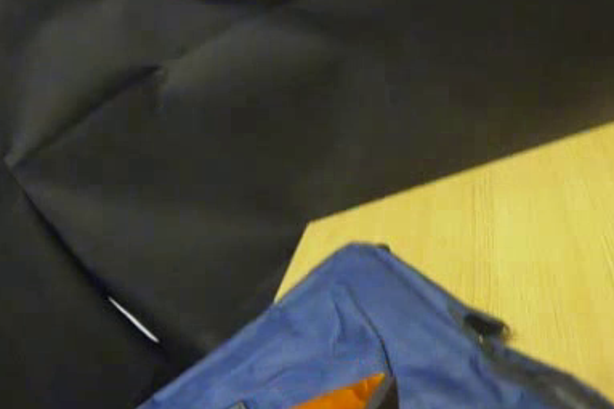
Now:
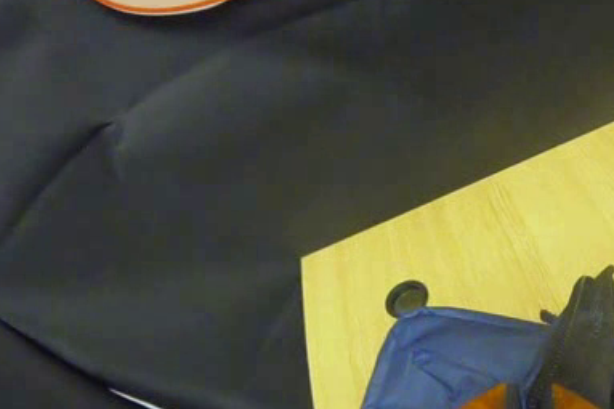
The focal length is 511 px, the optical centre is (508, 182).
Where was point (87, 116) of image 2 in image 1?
[144, 59]
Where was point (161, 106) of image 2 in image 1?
[198, 59]
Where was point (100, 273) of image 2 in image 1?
[126, 191]
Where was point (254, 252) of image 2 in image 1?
[258, 203]
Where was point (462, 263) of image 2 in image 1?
[433, 247]
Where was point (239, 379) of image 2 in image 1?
[219, 320]
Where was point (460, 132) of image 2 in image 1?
[445, 113]
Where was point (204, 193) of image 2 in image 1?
[223, 140]
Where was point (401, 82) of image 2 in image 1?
[386, 57]
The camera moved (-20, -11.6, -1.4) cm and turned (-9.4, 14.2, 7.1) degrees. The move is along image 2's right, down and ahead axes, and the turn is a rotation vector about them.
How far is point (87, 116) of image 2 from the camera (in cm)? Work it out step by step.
Same point in image 1: (144, 59)
Lens distortion: too large to triangulate
Depth by eye ≈ 38.5 cm
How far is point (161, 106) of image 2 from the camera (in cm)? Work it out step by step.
Same point in image 1: (198, 59)
Lens distortion: too large to triangulate
Depth by eye ≈ 42.5 cm
